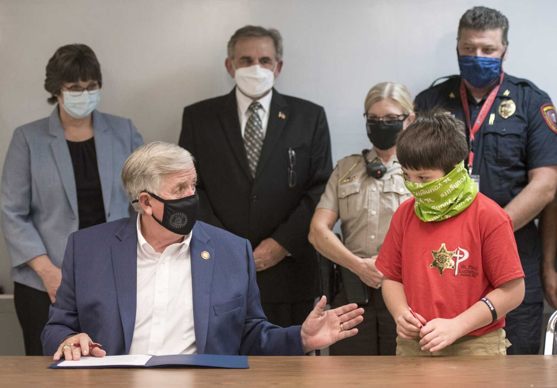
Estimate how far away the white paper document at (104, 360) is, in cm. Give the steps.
Opposite edges: (60, 362), (148, 360)
Real size ≈ 28.3 cm
Apparent size = √((148 − 60)² + (362 − 360)²) = 88 px
Focal length ≈ 650 px
Depth = focal length × real size ÷ apparent size = 650 × 28.3 ÷ 88 = 209.0 cm
